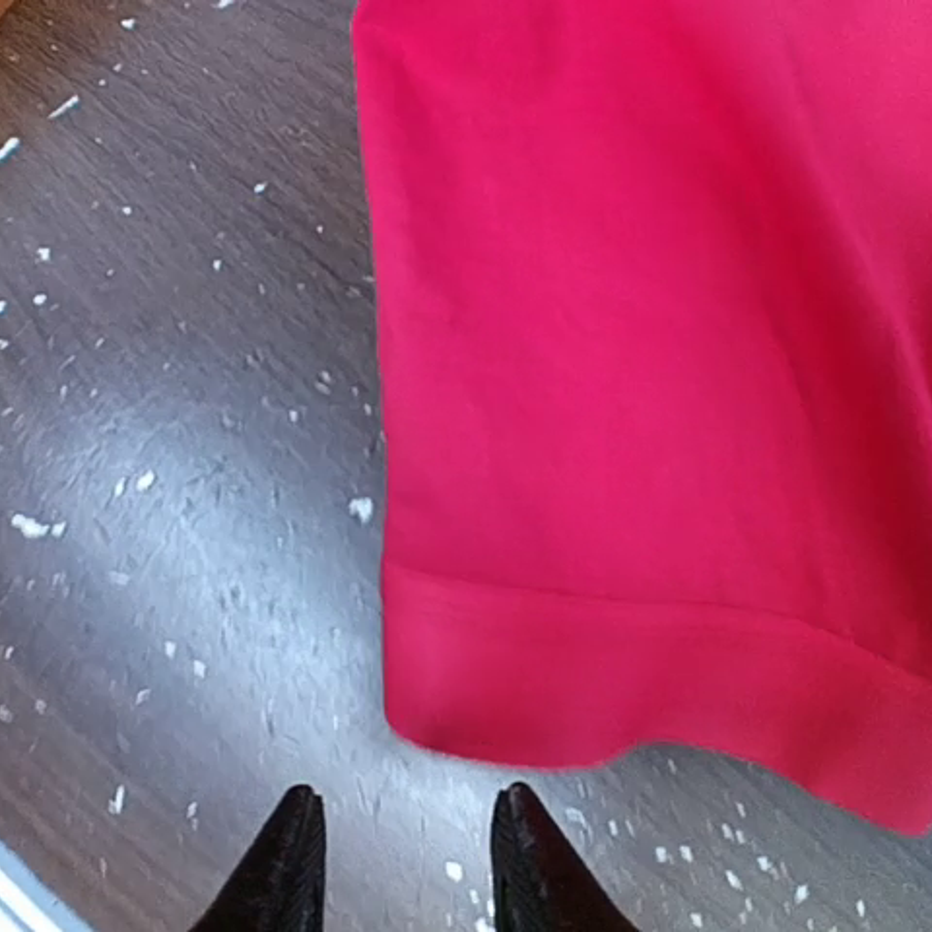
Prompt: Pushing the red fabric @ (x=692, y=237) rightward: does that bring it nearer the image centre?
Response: no

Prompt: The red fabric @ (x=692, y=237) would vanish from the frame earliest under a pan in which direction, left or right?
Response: left

